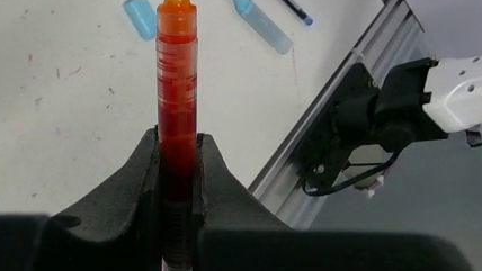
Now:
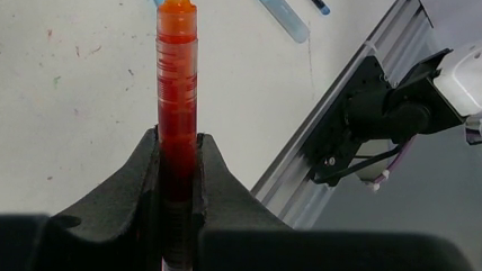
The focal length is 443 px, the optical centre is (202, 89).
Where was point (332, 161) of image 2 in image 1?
[321, 169]
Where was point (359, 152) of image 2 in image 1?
[350, 159]
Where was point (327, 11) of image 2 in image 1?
[309, 22]
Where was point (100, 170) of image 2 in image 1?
[84, 186]
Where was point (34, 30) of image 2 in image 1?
[14, 56]
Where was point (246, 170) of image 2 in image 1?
hidden
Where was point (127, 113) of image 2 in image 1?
[109, 129]
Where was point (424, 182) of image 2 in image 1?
[423, 187]
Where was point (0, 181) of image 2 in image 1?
out of view
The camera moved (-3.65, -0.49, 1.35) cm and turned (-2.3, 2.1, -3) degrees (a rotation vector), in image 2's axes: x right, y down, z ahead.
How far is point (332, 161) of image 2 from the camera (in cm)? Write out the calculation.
Match in image 1: (321, 169)
Lens distortion: small
Corrected for the turn = (321, 169) rotated by (2.3, -2.1, 3) degrees = (299, 156)
Parallax in x = 299 - 332 = -33 px
Pixels from centre = 299 - 202 = 97 px
Depth = (focal length · move right - pixels from centre · move ahead) / parallax = (443 · (-3.65) - 97 · 1.35) / (-33) = (-1616.95 - 130.95) / (-33) = -1747.9 / (-33) = 53.0 cm
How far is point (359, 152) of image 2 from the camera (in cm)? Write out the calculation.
Match in image 1: (350, 159)
Lens distortion: small
Corrected for the turn = (350, 159) rotated by (2.3, -2.1, 3) degrees = (328, 147)
Parallax in x = 328 - 359 = -31 px
Pixels from centre = 328 - 202 = 126 px
Depth = (focal length · move right - pixels from centre · move ahead) / parallax = (443 · (-3.65) - 126 · 1.35) / (-31) = (-1616.95 - 170.1) / (-31) = -1787.05 / (-31) = 57.6 cm
